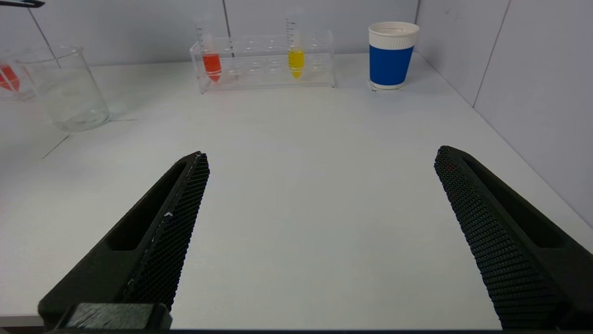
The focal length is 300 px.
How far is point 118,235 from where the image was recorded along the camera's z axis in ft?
0.27

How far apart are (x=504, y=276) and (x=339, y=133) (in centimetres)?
33.2

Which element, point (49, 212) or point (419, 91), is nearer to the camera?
point (49, 212)

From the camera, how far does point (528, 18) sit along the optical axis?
0.32 metres

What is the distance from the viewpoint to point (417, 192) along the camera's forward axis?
0.31 meters

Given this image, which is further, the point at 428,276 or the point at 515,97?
the point at 515,97

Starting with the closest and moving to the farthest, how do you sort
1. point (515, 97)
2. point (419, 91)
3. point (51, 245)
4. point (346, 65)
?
1. point (51, 245)
2. point (515, 97)
3. point (419, 91)
4. point (346, 65)

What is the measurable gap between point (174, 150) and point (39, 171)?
0.533 ft

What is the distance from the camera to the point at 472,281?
228 mm

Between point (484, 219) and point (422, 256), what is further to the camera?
point (422, 256)

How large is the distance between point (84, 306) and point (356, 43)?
0.69 metres

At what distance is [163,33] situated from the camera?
2.097 feet

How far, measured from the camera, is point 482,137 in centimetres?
37.9

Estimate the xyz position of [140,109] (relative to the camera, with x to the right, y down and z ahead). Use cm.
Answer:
(-25.8, -10.0, 49.0)

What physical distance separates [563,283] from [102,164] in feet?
1.43

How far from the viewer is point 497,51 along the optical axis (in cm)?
37.8

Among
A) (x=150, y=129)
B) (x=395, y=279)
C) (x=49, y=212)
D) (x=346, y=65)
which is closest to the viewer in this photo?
(x=395, y=279)

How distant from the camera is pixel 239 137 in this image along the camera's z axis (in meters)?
0.41

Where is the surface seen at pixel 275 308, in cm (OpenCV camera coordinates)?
(-1.7, 10.0, 21.9)

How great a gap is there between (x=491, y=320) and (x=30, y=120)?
65.1cm

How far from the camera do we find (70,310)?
6.2 cm

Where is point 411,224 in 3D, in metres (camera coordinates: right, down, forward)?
(0.102, 0.049, 0.274)

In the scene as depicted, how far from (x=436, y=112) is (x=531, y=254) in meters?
0.41
